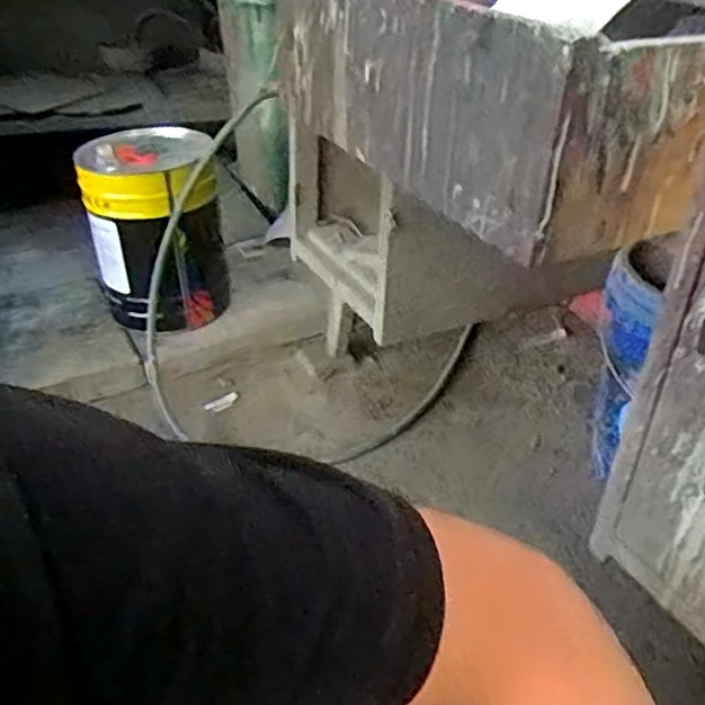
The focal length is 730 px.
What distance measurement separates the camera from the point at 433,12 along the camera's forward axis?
62.9cm

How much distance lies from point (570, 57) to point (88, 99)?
6.112 feet

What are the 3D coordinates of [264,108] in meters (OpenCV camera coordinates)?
(-0.217, -0.599, 1.802)

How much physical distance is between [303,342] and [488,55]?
3.291ft

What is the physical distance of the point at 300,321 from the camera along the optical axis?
5.052 feet

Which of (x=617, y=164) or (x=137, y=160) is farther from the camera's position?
(x=137, y=160)

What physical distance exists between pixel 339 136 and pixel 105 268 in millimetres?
792

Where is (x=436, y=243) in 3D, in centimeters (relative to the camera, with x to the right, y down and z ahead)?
(13.2, -17.1, 115.2)

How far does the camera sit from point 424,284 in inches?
47.58

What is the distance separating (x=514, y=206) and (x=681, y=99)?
0.15m

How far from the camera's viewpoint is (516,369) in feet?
4.98

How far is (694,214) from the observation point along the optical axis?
647mm

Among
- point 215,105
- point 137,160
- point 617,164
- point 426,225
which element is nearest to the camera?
point 617,164

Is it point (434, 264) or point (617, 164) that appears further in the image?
point (434, 264)

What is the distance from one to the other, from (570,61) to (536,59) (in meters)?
0.04

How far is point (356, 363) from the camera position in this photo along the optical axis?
1.51 m

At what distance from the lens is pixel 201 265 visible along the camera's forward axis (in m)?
1.49

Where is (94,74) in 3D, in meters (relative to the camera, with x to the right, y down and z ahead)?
(-0.748, -0.804, 2.123)

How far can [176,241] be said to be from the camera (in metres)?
1.43

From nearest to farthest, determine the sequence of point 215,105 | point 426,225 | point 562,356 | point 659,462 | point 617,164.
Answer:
point 617,164 < point 659,462 < point 426,225 < point 562,356 < point 215,105

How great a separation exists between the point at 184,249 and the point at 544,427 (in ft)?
2.55

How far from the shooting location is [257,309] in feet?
5.11

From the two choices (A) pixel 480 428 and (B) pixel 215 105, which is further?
(B) pixel 215 105
